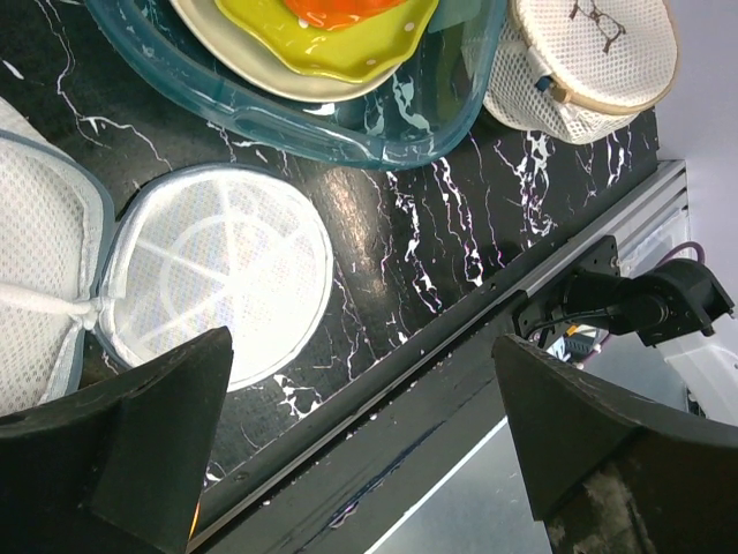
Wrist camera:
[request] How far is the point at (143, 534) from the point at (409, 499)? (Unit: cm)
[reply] 39.9 centimeters
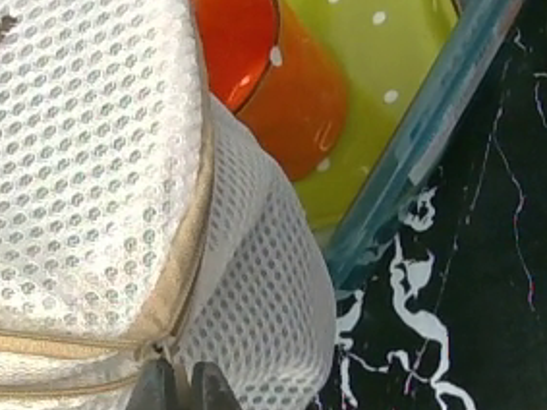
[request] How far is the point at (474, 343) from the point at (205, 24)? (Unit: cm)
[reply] 20.1 centimeters
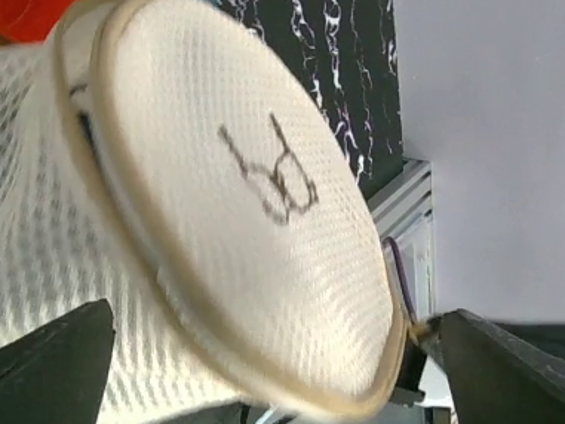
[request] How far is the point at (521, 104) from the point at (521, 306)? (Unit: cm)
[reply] 29.8 centimeters
